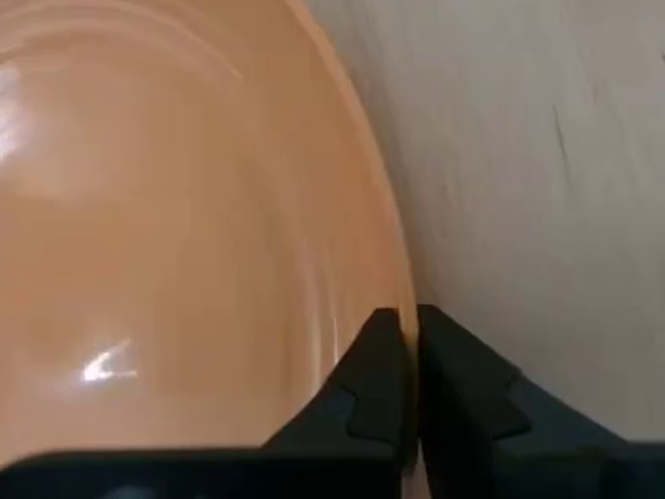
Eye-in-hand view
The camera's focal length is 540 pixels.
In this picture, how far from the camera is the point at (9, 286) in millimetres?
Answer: That's 150 mm.
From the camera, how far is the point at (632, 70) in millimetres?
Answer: I'd estimate 110 mm.
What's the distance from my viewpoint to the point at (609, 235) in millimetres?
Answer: Around 110 mm.
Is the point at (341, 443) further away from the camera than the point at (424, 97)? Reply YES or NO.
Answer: NO.
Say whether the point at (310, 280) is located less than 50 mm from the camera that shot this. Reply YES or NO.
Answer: NO.
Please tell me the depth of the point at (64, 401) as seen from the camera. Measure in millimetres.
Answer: The camera is 144 mm from the point at (64, 401).
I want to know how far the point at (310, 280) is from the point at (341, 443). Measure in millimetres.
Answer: Somewhere around 71 mm.
